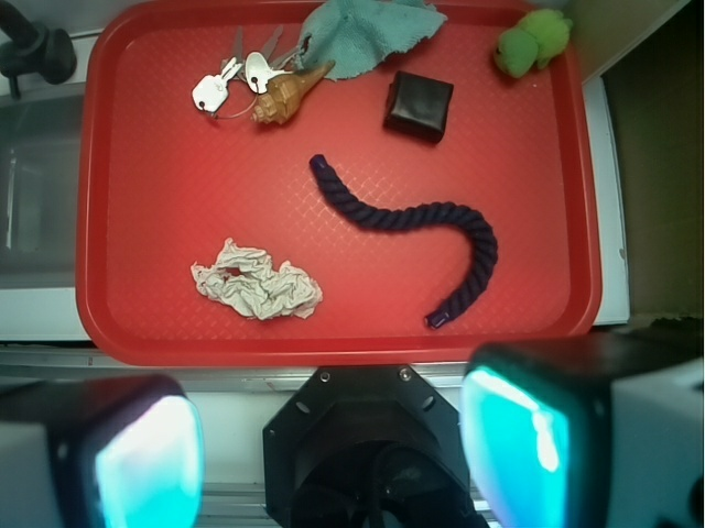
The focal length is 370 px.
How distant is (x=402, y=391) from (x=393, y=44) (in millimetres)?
271

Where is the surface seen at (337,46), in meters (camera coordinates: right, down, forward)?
(0.002, -0.186, 0.296)

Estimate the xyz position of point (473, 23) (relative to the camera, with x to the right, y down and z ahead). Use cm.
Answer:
(12.2, -21.8, 30.6)

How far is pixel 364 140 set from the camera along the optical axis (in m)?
0.30

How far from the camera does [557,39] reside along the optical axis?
27.4cm

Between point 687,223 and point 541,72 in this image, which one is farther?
point 541,72

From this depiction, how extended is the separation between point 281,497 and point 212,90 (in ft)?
1.06

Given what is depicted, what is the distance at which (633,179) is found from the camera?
0.29 m

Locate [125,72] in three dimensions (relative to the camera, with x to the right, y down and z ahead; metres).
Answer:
(-0.181, -0.171, 0.298)

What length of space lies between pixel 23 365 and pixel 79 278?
9.9 centimetres

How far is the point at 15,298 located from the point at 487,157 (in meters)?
0.42

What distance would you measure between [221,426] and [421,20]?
0.36 meters

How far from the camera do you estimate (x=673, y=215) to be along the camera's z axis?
257 millimetres

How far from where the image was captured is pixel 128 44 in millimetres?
299

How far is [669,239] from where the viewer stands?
0.860 ft

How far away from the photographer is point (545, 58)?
287mm

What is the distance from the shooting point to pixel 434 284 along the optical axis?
0.959 feet

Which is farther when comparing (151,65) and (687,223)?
(151,65)

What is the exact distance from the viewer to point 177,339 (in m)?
0.28

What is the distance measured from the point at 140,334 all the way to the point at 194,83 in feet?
0.70
